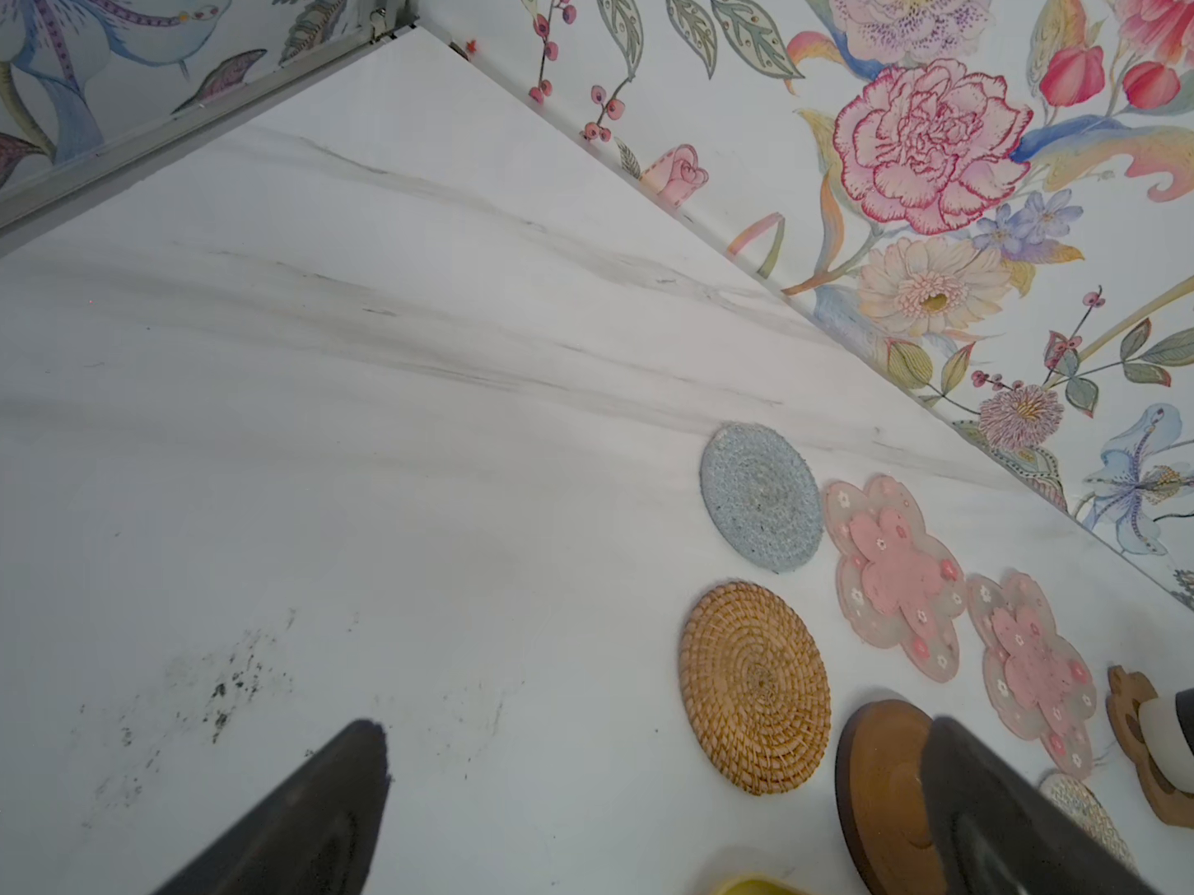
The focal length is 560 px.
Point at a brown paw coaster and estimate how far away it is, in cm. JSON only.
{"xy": [1182, 809], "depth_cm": 47.3}
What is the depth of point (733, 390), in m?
0.44
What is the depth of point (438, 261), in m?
0.35
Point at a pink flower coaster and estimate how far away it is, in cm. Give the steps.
Location: (902, 576)
Opposite edges: (880, 476), (915, 664)
Size in the image = √((915 − 880)² + (664 − 476)²) = 191 px
Physical size ≈ 14.3 cm
Distance from the camera = focal length × physical size / size in the image = 560 × 14.3 / 191 = 41.9 cm
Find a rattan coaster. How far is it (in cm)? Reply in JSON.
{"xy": [753, 675], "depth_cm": 32.2}
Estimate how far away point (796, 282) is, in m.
0.58
